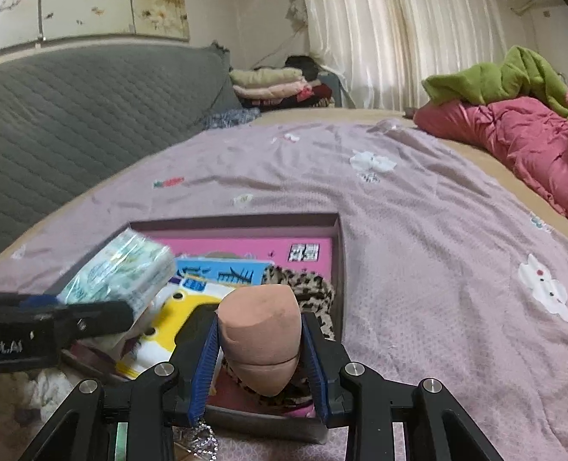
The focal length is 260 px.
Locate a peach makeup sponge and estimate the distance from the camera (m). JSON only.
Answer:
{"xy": [262, 338], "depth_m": 0.095}

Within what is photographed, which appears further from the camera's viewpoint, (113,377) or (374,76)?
(374,76)

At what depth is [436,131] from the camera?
2.547ft

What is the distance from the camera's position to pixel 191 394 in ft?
0.209

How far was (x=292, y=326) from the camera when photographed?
10.1 cm

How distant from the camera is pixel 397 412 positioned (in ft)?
0.201

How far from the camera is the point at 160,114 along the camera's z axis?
98.2 centimetres

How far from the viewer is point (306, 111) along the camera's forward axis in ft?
4.780

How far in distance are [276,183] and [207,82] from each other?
1288mm

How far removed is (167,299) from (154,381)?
0.143m

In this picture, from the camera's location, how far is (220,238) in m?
0.321

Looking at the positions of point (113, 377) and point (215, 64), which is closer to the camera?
point (113, 377)

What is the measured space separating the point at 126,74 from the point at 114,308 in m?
1.102

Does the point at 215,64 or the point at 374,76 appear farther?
the point at 374,76

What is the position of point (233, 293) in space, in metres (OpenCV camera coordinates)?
(-0.024, 0.030, 0.121)

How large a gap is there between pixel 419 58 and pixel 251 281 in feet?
9.224

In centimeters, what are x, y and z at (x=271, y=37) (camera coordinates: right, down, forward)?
(-8.3, -201.4, 216.4)

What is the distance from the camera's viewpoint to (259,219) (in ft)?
1.013
